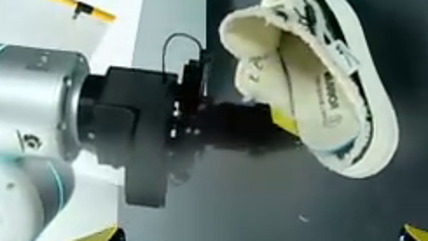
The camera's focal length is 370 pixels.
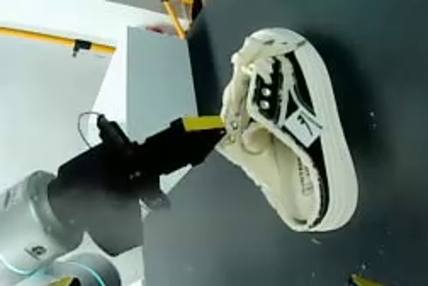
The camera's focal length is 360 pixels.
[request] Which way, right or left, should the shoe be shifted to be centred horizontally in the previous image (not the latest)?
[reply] left
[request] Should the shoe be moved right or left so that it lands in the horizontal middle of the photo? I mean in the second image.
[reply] left
